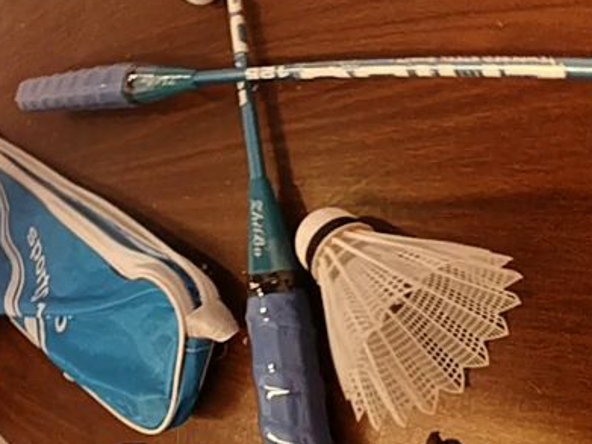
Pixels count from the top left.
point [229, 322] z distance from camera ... 21.7 centimeters
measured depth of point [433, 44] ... 18.7 centimeters
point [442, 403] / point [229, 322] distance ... 9.6 centimeters
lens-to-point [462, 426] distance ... 16.2 centimeters
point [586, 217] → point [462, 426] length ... 8.1 centimeters
